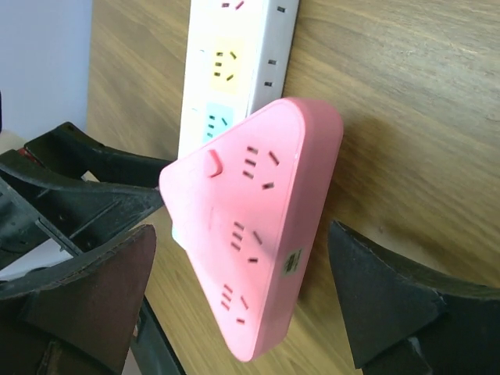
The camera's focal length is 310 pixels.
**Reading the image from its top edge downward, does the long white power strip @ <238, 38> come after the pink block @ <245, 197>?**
no

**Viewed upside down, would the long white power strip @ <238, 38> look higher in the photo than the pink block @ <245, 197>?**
no

